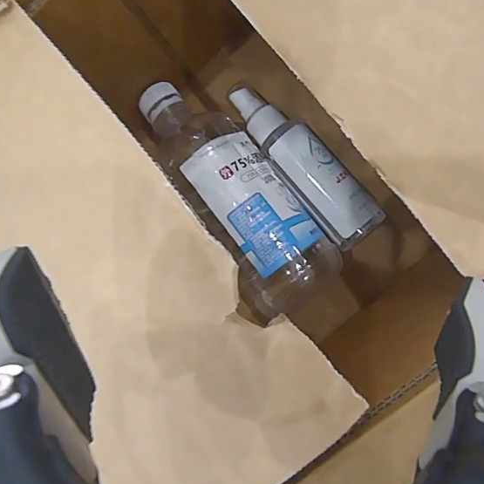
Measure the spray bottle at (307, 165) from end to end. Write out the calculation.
Real size: about 13.9 cm
Endpoints: (241, 86), (366, 235)
Size in pixels = sqrt((366 - 241)^2 + (235 - 86)^2) = 194 px
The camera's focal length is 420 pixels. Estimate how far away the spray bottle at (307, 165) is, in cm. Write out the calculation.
Distance = focal length * real size / size in pixels = 420 * 13.9 / 194 = 30.1 cm
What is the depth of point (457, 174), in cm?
18.3
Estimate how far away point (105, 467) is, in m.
0.185
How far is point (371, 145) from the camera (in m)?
0.194
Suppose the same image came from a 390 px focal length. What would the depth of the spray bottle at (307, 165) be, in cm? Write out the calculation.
Distance = focal length * real size / size in pixels = 390 * 13.9 / 194 = 27.9 cm
